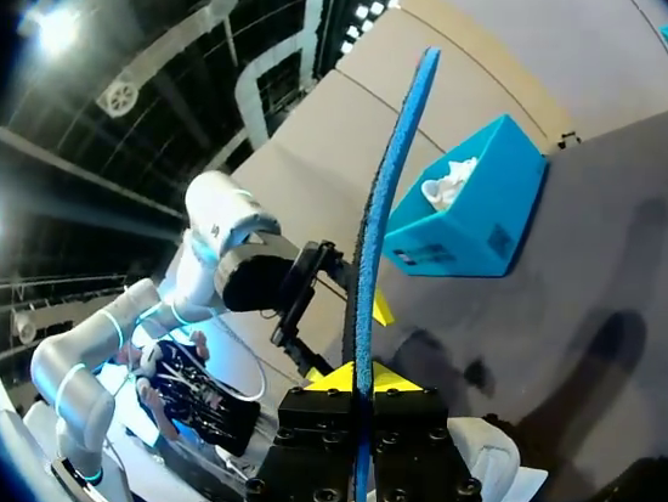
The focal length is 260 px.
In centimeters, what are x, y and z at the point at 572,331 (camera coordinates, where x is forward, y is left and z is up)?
(16.4, -23.9, -7.7)

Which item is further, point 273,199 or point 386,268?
point 273,199

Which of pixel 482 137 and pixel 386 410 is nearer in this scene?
pixel 386 410

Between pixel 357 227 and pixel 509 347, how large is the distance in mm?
1739

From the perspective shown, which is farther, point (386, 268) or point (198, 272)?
point (386, 268)

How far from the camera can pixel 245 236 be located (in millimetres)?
302

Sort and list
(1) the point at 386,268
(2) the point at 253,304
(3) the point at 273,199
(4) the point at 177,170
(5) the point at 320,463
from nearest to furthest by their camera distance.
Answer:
(5) the point at 320,463, (2) the point at 253,304, (1) the point at 386,268, (3) the point at 273,199, (4) the point at 177,170

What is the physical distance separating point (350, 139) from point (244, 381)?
2.017m

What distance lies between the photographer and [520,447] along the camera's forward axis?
130 mm

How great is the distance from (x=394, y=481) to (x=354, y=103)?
2180 millimetres

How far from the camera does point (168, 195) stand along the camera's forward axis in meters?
4.684

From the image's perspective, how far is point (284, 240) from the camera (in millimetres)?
313

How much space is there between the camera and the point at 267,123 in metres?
5.432

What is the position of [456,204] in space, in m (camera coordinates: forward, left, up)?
(0.317, -0.164, 0.066)

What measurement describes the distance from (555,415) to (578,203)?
0.305 meters

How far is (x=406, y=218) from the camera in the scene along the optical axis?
27.36 inches

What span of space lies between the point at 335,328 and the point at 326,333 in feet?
0.268

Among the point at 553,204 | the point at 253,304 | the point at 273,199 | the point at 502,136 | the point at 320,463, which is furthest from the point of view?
the point at 273,199

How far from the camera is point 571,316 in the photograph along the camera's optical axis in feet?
0.574

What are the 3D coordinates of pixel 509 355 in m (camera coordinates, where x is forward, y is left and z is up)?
(0.225, -0.200, -0.119)

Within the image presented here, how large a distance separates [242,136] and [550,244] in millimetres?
6146

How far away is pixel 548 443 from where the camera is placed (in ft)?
0.358

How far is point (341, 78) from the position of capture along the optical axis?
1.784 m
